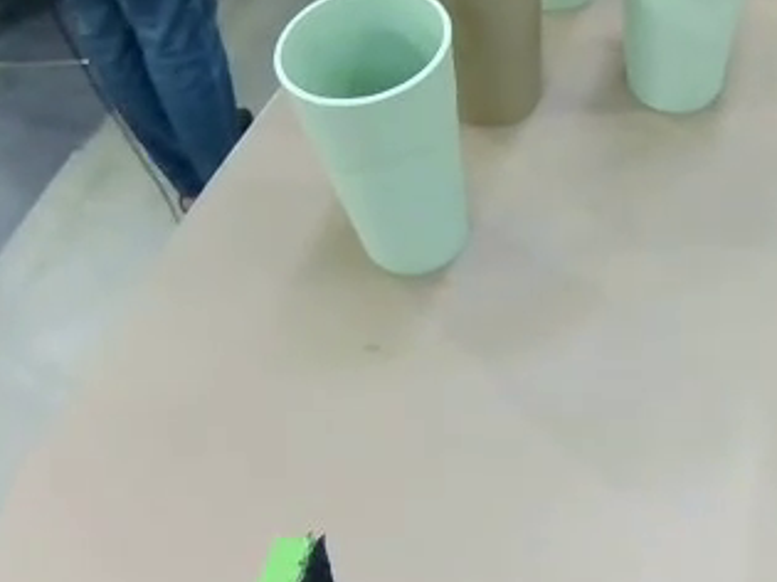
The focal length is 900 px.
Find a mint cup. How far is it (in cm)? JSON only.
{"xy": [366, 70], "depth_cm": 48.2}
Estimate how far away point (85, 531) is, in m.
0.466
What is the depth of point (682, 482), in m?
0.454
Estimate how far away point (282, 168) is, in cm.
59.8
